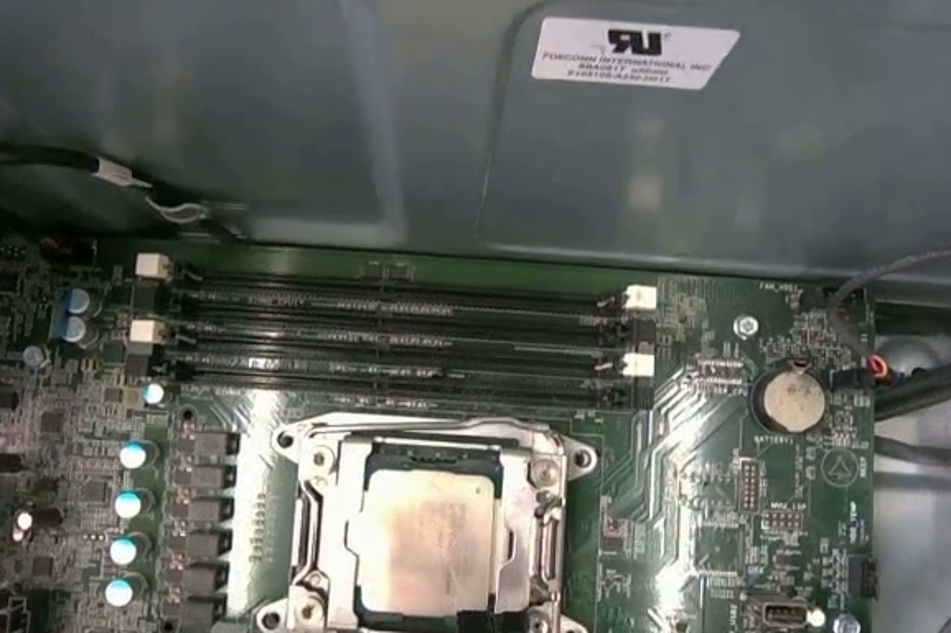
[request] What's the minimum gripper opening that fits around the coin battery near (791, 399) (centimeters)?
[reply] 2.3 centimeters.
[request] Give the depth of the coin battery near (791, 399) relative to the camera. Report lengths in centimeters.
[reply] 20.6 centimeters.
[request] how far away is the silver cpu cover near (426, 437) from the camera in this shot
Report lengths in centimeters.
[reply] 20.5 centimeters.
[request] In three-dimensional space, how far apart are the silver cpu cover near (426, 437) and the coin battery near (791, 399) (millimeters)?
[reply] 116 millimeters.
